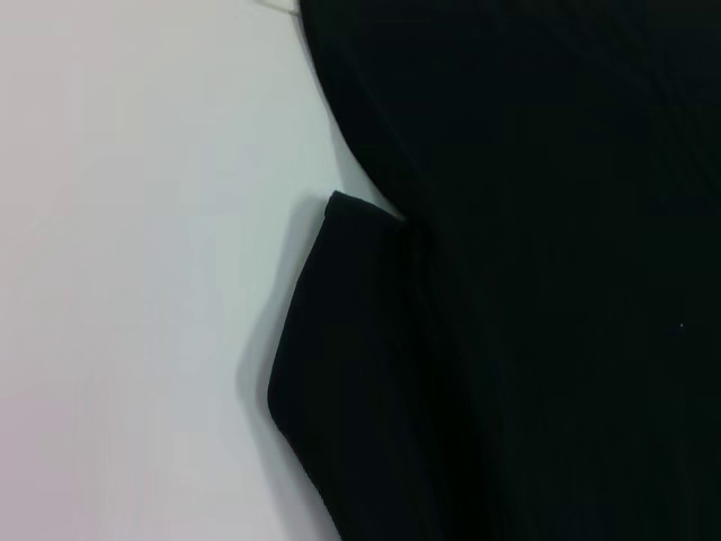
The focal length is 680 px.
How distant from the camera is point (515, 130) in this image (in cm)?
37.0

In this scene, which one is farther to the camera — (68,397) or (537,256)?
(537,256)

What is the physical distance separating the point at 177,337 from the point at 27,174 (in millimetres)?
74

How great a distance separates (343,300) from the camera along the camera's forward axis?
0.251m

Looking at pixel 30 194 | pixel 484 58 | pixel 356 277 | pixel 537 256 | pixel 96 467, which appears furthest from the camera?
pixel 484 58

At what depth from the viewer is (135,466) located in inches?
7.35

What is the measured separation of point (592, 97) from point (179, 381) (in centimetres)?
33.0

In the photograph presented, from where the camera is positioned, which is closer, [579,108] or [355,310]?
[355,310]

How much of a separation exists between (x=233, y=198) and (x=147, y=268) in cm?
4.9

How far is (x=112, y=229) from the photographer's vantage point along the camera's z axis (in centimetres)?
22.7

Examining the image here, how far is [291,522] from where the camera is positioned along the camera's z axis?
196mm

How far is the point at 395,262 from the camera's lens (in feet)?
0.901

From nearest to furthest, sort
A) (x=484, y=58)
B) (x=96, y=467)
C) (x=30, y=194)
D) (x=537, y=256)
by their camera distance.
(x=96, y=467) → (x=30, y=194) → (x=537, y=256) → (x=484, y=58)

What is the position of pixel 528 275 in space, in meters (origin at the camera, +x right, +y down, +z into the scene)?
(0.079, 0.000, 0.308)

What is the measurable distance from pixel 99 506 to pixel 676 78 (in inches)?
18.82

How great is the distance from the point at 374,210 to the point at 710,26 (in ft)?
1.527

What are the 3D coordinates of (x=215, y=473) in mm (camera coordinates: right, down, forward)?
(-39, 56, 195)

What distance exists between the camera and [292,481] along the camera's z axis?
203mm

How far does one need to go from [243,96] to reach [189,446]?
15.9cm

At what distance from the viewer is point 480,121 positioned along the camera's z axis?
0.360 metres

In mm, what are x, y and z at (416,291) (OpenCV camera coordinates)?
(25, 7, 268)

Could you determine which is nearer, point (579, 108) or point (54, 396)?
point (54, 396)

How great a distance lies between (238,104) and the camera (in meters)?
0.290
